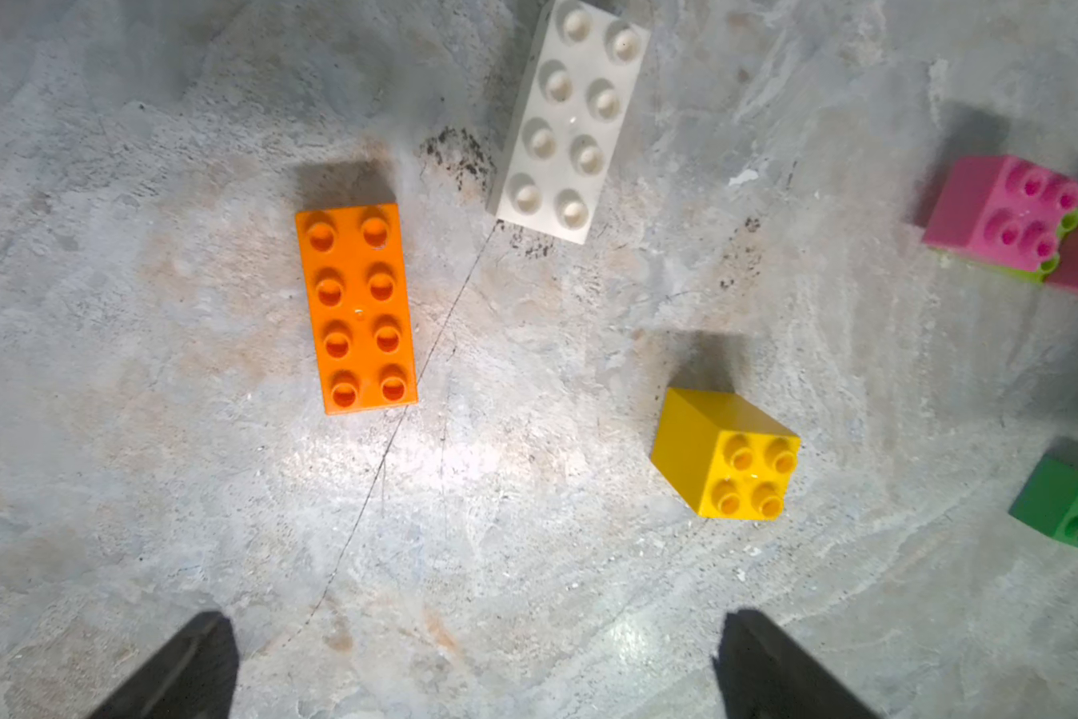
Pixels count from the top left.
(1) I'd like the real length of the orange brick at x=350, y=240, please. Give it in centimetres.
Solution: 6.2
(2) What's the actual width across the orange brick at x=350, y=240 (centimetres)?
Solution: 3.1
(3) Let me know the depth of the yellow brick at x=723, y=453. Give it in centimetres.
Solution: 18.8
